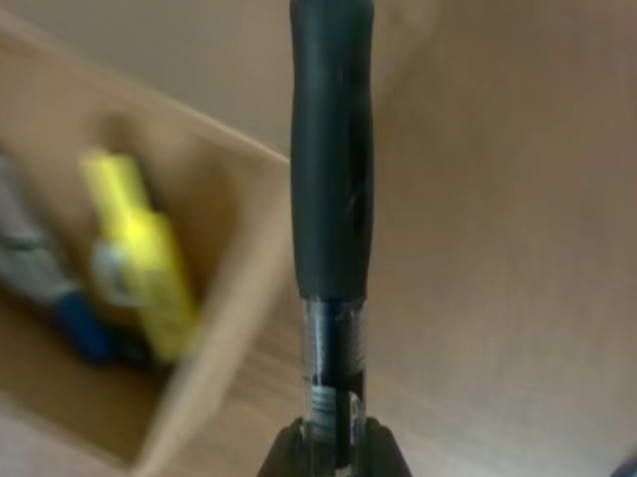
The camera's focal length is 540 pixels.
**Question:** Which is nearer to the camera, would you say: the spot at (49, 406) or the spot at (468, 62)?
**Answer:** The spot at (49, 406).

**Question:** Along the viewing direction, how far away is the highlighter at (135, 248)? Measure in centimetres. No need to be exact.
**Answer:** About 30 cm.

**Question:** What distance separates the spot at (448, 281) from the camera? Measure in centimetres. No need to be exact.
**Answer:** About 30 cm.

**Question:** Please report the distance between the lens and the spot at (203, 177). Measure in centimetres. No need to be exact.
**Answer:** About 31 cm.

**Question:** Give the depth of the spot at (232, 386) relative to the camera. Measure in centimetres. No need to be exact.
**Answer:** About 31 cm.

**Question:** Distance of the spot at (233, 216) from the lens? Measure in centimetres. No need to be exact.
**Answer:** About 31 cm.

